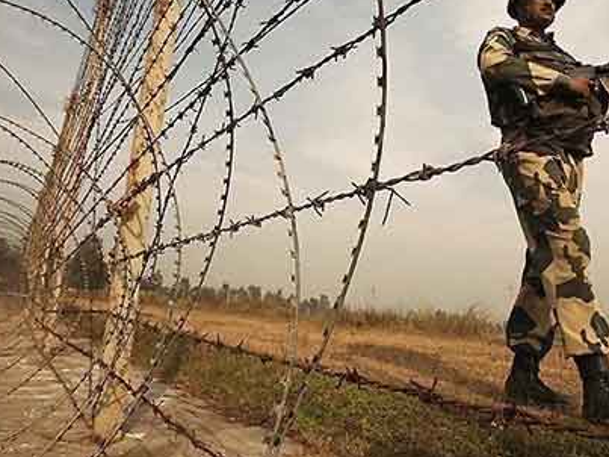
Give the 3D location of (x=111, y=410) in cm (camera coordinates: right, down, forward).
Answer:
(-90, 85, 288)

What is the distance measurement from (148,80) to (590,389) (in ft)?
7.65

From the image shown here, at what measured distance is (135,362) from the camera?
6.60 m

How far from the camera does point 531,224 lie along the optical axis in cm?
221

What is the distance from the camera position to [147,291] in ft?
9.12

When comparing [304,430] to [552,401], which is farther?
[304,430]

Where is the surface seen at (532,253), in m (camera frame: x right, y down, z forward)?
(0.87, 0.09, 2.21)

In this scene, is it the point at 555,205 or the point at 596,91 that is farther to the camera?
the point at 555,205

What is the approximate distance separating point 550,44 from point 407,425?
1.87m

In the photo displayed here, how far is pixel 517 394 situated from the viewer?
2332 millimetres

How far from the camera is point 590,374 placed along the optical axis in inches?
73.8

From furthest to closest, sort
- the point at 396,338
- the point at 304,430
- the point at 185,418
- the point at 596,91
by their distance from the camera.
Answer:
the point at 396,338
the point at 185,418
the point at 304,430
the point at 596,91

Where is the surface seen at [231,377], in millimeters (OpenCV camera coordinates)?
(-573, 1191, 4861)

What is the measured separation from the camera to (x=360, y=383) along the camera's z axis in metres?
1.22

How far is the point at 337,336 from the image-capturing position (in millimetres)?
9780

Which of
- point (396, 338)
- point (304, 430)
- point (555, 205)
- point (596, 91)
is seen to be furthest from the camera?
point (396, 338)

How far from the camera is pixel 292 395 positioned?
393cm

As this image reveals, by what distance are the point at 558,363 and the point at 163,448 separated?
383cm

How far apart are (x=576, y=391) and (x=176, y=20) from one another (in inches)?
122

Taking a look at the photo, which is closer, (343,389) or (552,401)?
(552,401)

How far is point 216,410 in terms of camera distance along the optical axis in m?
4.03

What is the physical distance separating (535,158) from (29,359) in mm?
6103

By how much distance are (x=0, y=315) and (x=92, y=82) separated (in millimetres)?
12232
